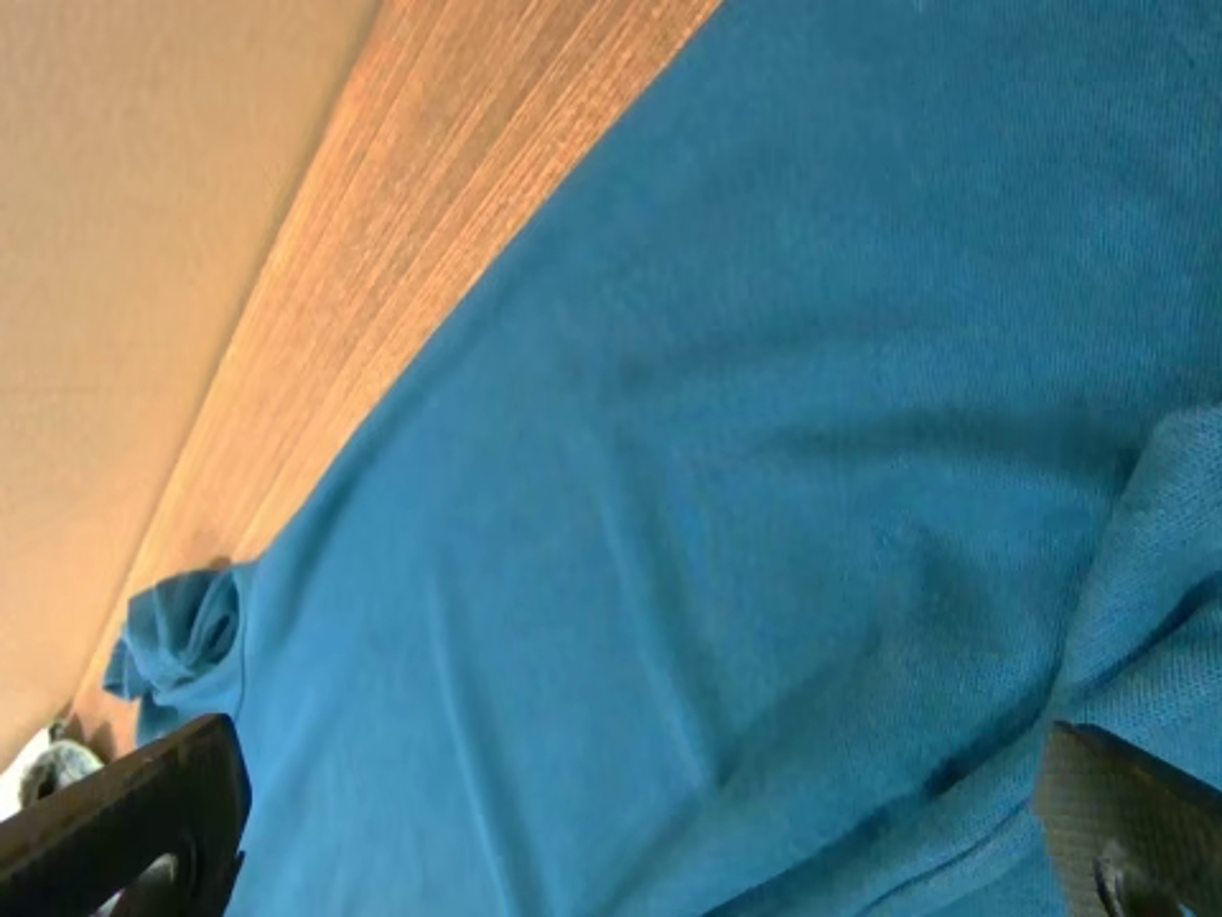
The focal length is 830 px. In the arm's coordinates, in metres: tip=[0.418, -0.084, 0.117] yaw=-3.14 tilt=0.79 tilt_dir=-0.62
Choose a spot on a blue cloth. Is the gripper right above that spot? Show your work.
Blue cloth: at (925, 434)
Spot straight below the gripper: (1003, 607)
Error right in the picture ~ -0.020 m
Error up in the picture ~ 0.040 m
Picture right, in the arm's axes = (cos(yaw), sin(yaw)) = (cos(-3.14), sin(-3.14)) = (-1.000, -0.002)
Picture up, in the arm's axes = (-sin(yaw), cos(yaw)) = (0.002, -1.000)
Move = error right * picture right + error up * picture up = -0.020 * (-1.000, -0.002) + 0.040 * (0.002, -1.000) = (0.020, -0.040) m
Target = tip + move = (0.418, -0.084) + (0.020, -0.040) = (0.438, -0.124) m
Length of the move = sqrt(0.020**2 + (-0.040)**2) = 0.045 m
Lined up (within 0.02 m)? 0.045 >= 0.02, so no
